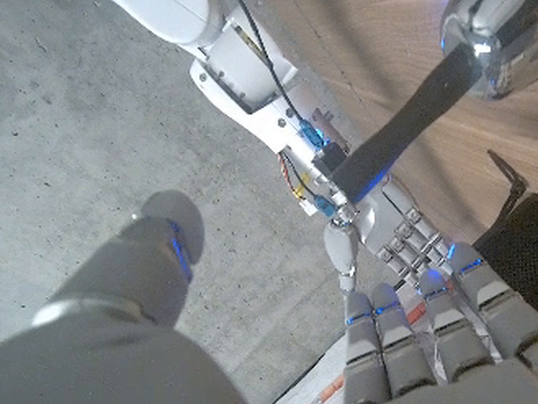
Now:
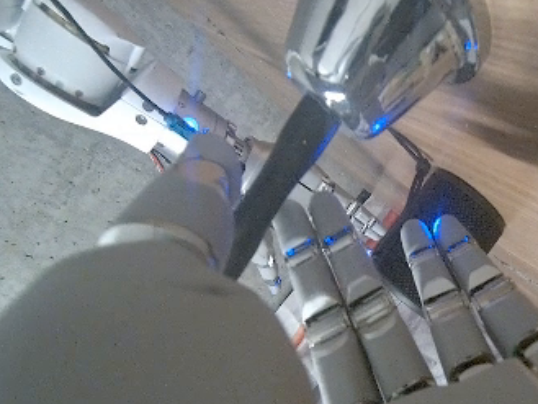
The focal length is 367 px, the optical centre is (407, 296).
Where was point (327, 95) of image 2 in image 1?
[476, 47]
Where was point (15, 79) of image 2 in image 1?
[202, 77]
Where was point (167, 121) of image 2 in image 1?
[301, 126]
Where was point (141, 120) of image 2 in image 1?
[281, 123]
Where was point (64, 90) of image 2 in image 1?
[233, 91]
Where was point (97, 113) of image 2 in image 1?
[251, 112]
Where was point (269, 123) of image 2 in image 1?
hidden
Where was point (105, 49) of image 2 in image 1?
[271, 64]
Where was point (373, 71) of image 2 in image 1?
[520, 23]
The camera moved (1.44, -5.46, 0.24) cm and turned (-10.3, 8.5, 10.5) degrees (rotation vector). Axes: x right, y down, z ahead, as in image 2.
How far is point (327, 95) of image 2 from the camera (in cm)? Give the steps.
In image 1: (476, 47)
Lens distortion: small, but non-square pixels can throw off triangulation
Depth ≈ 12.4 cm
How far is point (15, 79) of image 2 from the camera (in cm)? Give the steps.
In image 1: (202, 77)
Lens distortion: small, but non-square pixels can throw off triangulation
Depth ≈ 27.0 cm
